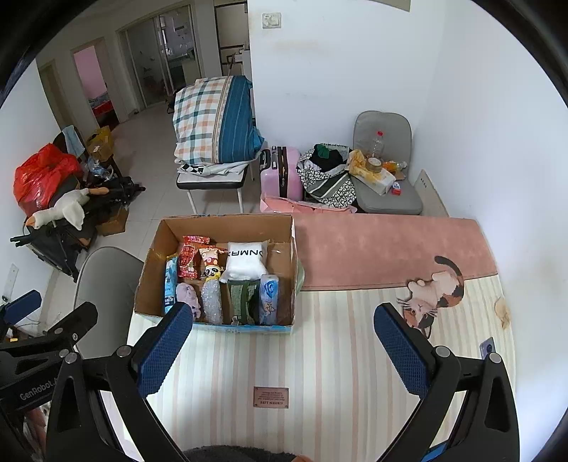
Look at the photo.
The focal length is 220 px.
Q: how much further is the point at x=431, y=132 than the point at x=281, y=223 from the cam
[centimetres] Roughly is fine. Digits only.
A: 36
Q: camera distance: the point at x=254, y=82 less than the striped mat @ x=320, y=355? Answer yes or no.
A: No.
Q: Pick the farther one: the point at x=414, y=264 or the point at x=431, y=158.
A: point at x=431, y=158
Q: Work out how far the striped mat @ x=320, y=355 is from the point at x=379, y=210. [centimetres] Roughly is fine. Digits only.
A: 84
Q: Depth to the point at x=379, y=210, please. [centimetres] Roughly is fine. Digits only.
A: 103
